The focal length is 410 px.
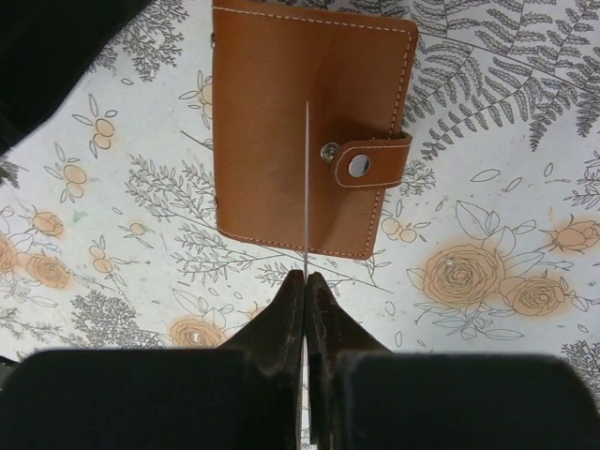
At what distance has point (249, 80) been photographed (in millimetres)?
151

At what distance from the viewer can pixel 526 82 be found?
160mm

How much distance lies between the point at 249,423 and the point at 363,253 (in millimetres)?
158

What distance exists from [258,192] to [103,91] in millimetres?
92

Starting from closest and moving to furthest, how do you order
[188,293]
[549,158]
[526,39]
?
1. [526,39]
2. [549,158]
3. [188,293]

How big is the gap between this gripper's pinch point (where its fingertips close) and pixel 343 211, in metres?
0.04

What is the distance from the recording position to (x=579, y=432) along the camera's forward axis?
29mm

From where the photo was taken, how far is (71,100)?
19.8 cm

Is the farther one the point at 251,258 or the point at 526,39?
the point at 251,258

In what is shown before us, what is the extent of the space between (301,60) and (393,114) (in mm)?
40

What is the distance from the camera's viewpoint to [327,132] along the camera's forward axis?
0.515 ft

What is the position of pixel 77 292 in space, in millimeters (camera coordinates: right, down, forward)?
(-147, 44, 269)

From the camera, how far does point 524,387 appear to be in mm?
31

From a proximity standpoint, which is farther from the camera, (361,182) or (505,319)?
(505,319)

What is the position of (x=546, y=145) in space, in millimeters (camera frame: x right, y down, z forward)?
(106, -34, 171)

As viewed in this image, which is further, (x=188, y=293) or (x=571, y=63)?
(x=188, y=293)

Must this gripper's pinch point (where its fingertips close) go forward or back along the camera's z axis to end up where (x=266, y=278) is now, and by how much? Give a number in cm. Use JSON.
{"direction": "forward", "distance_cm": 8.5}

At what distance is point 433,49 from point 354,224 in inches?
3.06

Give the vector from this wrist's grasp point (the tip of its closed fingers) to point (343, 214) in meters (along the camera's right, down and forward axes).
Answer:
(0.016, -0.025, 0.026)

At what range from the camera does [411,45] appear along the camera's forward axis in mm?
146

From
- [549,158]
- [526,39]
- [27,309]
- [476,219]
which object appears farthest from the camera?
[27,309]

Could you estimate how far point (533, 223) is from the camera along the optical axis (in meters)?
0.19

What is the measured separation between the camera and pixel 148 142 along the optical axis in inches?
7.98

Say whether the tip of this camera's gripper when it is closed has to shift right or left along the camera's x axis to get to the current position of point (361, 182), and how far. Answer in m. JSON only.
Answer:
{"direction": "right", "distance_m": 0.022}

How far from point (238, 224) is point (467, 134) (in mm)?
109

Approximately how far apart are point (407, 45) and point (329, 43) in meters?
0.03

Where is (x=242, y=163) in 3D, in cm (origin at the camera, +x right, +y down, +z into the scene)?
(-2.4, -2.5, 16.7)
